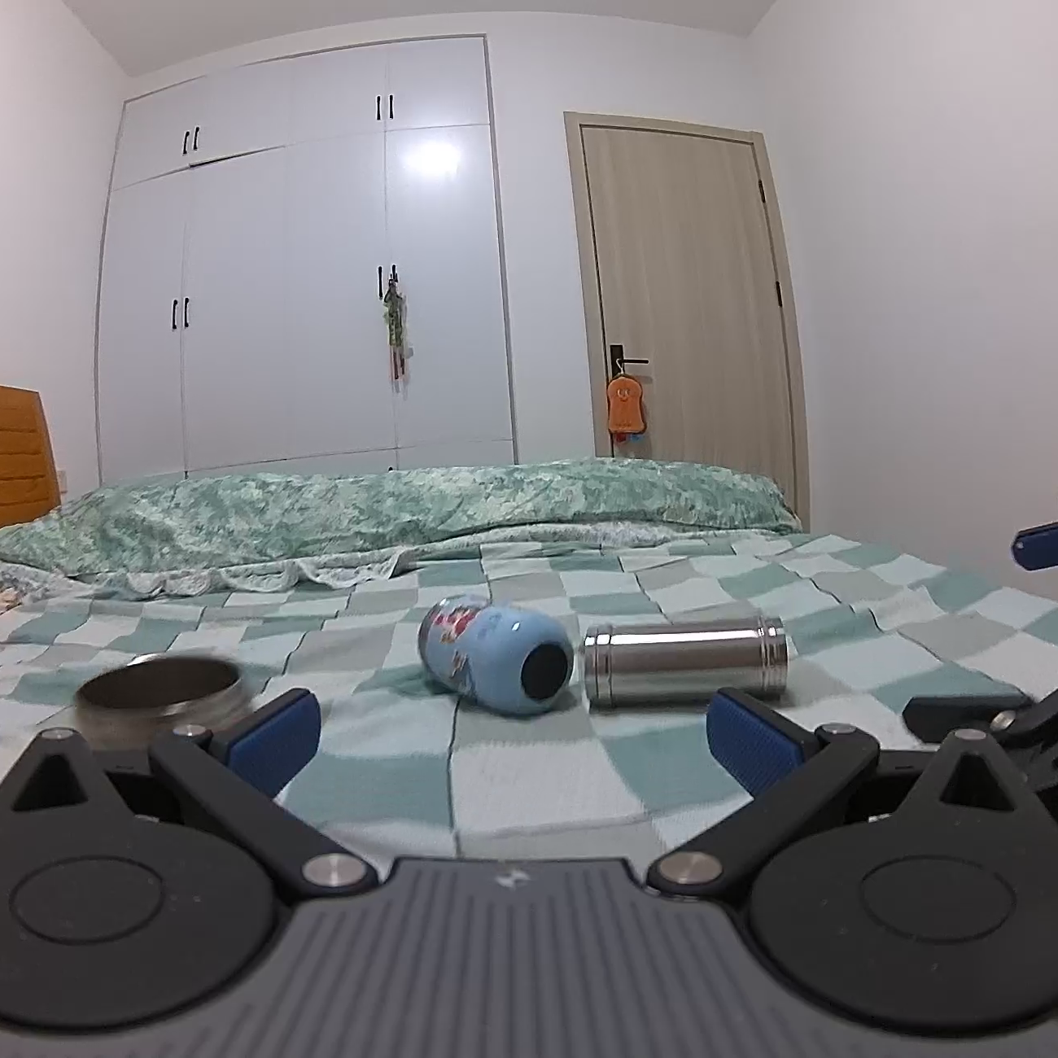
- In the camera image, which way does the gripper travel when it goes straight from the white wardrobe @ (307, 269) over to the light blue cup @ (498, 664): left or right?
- right
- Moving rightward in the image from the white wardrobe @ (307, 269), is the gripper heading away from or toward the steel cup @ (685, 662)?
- toward
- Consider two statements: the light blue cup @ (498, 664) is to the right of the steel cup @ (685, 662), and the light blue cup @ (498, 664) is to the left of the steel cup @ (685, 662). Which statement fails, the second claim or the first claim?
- the first claim
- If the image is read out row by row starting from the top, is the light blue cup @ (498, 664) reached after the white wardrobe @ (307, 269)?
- yes
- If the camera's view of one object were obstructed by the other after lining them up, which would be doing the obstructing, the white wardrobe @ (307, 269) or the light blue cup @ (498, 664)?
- the light blue cup
